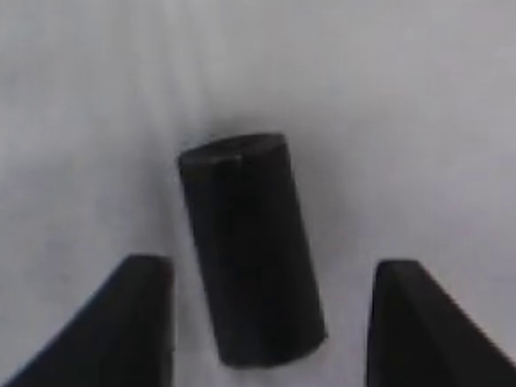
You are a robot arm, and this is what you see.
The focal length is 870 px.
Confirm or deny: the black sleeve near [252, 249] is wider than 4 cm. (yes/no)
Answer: no
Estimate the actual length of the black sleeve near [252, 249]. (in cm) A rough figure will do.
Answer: 3 cm
